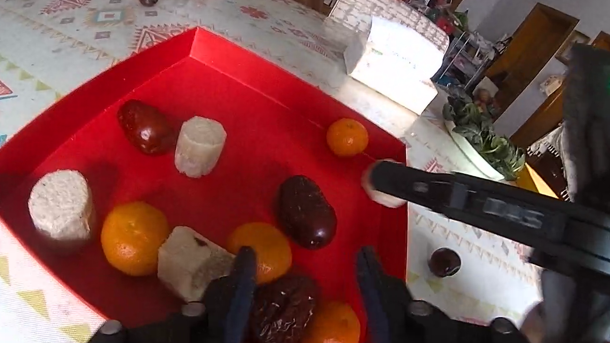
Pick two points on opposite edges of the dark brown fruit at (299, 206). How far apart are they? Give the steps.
Physical size ≈ 4.8 cm
Edge pixels: (283, 182), (325, 245)
Size in the image = √((325 − 283)² + (245 − 182)²) = 76 px
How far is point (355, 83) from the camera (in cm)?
39.6
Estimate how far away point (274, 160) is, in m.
0.217
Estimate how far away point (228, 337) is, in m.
0.065
